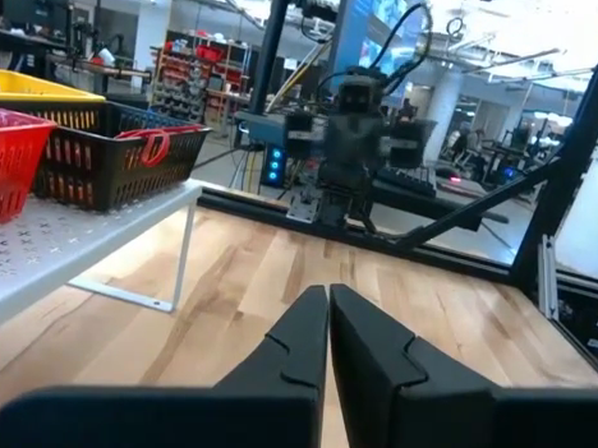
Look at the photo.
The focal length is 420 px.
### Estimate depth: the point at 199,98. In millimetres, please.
around 4264 mm

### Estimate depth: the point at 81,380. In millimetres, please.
around 314 mm

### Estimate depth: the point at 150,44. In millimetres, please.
around 4358 mm

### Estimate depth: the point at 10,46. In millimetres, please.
around 4139 mm

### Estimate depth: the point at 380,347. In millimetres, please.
around 71 mm

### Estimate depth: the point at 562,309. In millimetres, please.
around 766 mm

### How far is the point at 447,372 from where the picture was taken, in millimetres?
around 63 mm

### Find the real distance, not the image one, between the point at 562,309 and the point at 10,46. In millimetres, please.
around 5201 mm

